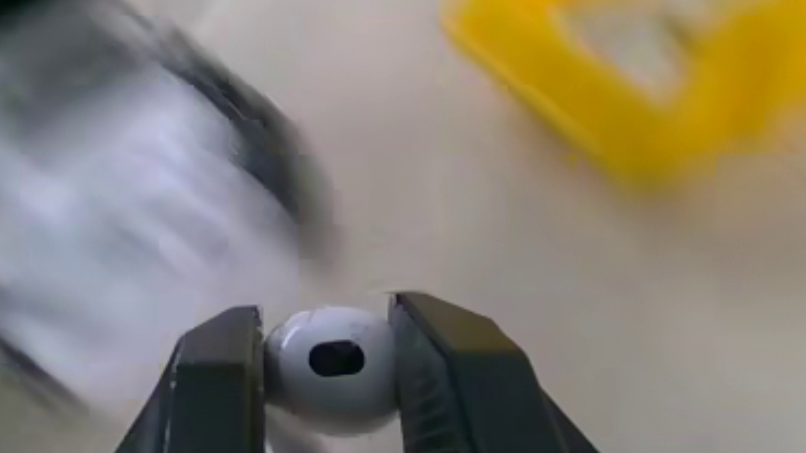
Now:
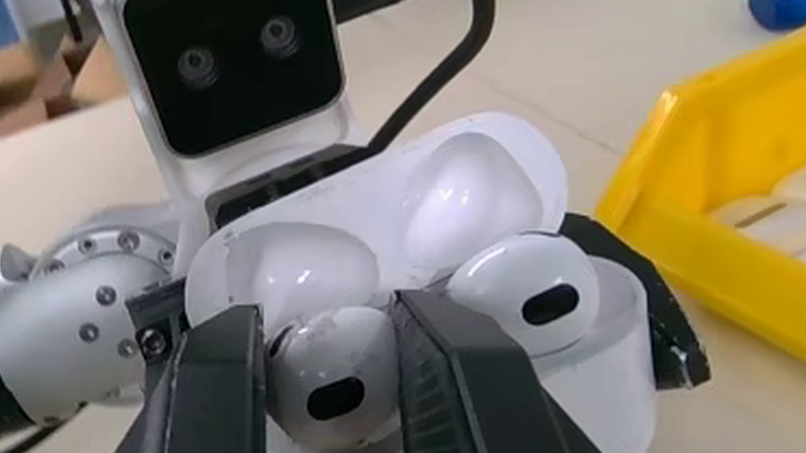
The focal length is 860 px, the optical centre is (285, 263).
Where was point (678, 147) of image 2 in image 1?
out of view
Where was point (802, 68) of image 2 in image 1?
out of view
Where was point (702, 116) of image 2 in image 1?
out of view
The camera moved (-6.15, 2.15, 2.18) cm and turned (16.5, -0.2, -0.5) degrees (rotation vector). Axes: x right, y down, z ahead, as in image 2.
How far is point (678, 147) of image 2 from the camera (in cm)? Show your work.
In image 1: out of view, so can't triangulate
Depth by eye ~ 35.7 cm
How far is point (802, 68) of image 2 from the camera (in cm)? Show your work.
In image 1: out of view, so can't triangulate
Depth by eye ~ 37.7 cm
